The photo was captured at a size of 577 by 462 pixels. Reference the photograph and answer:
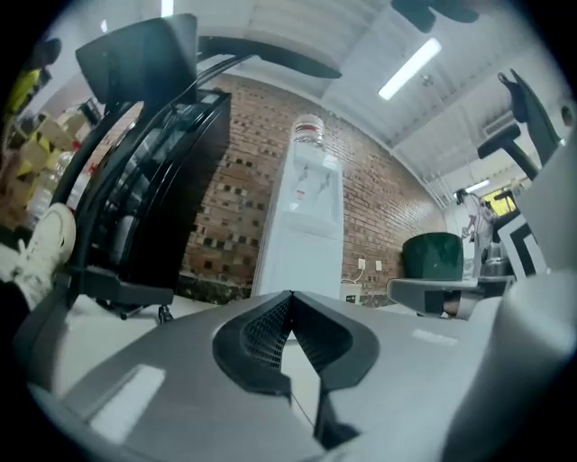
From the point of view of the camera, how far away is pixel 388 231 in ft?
4.264

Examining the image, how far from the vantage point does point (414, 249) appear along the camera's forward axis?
113.8 cm

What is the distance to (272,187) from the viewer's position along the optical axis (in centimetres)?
90.8

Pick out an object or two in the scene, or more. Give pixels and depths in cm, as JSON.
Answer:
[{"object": "dispenser", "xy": [302, 226], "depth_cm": 46.6}]

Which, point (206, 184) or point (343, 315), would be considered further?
point (206, 184)

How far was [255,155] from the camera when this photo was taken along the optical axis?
0.918 metres

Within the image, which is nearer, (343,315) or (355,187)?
(343,315)

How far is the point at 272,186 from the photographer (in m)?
0.909

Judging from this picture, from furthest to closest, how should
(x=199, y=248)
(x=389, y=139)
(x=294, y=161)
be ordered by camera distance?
1. (x=389, y=139)
2. (x=199, y=248)
3. (x=294, y=161)

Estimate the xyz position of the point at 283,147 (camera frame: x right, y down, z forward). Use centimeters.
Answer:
(-5.1, -67.9, 103.5)

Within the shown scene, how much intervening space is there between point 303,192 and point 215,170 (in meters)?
0.615

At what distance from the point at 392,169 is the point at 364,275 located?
1.855 meters

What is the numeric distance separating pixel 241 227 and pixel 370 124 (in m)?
2.718

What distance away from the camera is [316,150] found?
60.2 cm

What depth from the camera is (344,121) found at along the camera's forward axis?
5.226ft

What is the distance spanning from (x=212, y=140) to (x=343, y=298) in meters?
0.950

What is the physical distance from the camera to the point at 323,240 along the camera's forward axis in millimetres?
490

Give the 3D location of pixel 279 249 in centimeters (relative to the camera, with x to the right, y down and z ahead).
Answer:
(-3.4, 6.6, 42.8)
